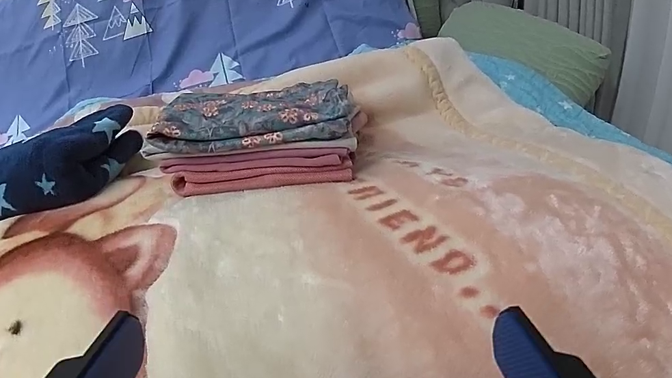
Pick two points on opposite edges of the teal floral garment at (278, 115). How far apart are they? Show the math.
Physical size ≈ 21.7 cm
Opposite edges: (152, 127), (357, 108)
Apparent size = √((357 − 152)² + (127 − 108)²) = 206 px
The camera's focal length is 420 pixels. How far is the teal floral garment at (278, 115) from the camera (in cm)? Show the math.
Depth = focal length × physical size ÷ apparent size = 420 × 21.7 ÷ 206 = 44.2 cm
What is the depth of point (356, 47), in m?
1.11
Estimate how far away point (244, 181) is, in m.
0.43
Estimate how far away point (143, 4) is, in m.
1.01
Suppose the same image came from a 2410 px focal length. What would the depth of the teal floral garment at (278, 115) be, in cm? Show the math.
Depth = focal length × physical size ÷ apparent size = 2410 × 21.7 ÷ 206 = 253.9 cm
